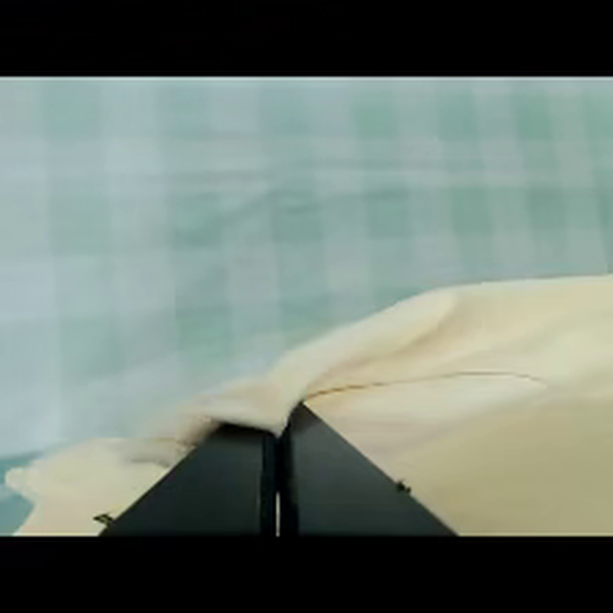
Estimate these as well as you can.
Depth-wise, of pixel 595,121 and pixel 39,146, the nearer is pixel 39,146.
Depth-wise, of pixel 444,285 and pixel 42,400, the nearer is pixel 42,400.
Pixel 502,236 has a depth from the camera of 541 millimeters.
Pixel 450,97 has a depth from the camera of 538 millimeters.
